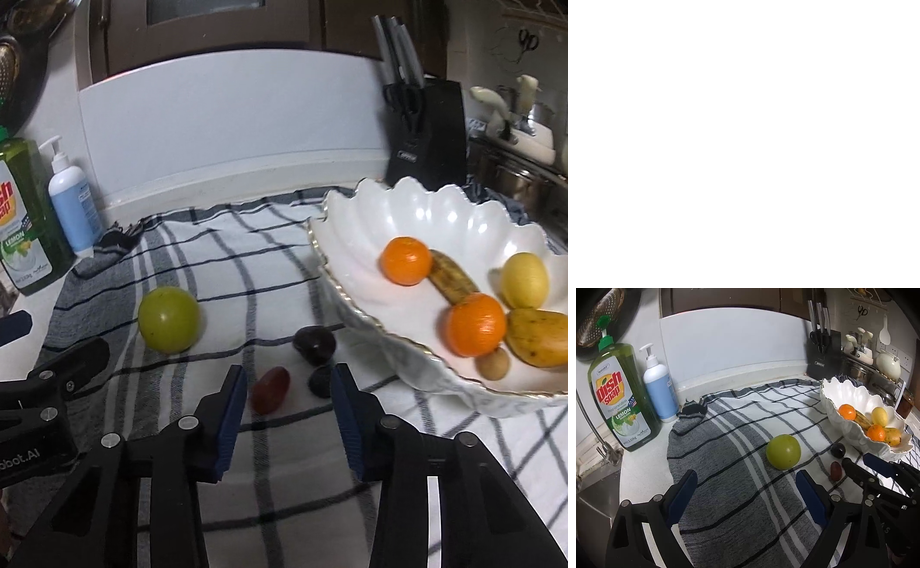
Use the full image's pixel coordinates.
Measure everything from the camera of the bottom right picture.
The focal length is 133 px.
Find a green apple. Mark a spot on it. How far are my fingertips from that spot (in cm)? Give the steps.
Where the fingertips would meet: at (746, 468), depth ≈ 13.1 cm
Green apple: at (783, 452), depth ≈ 15.8 cm
Forward = object depth - fingertip depth = 15.8 - 13.1 = 2.7 cm
Right of the fingertips ≈ 4.6 cm
Down from the fingertips ≈ -1.3 cm
Distance = √(forward² + right² + down²) = √(2.7² + 4.6² + (-1.3)²) = 5.5 cm
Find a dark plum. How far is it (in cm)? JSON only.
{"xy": [837, 450], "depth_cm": 18.1}
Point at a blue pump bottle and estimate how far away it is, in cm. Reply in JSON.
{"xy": [658, 389], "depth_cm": 21.5}
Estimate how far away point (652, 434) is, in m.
0.23
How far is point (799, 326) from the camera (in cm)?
34.3
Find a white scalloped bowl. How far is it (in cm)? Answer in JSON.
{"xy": [834, 409], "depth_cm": 18.4}
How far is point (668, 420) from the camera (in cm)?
26.9
